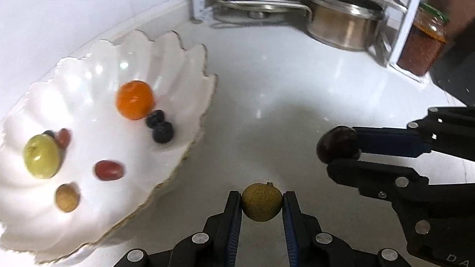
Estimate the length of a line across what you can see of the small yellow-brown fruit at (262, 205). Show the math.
Actual size ≈ 2.1 cm
Edges: (261, 183), (263, 221)
Size in pixels = √((263 - 261)² + (221 - 183)²) = 38 px
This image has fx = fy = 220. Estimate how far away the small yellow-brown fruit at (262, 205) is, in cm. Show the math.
Distance = focal length · actual size / size in pixels = 220 · 2.1 / 38 = 12.2 cm
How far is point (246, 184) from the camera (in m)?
0.185
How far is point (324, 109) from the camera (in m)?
0.254
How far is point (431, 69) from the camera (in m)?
0.378
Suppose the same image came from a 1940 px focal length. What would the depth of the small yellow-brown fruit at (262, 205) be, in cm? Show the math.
Distance = focal length · actual size / size in pixels = 1940 · 2.1 / 38 = 107.2 cm
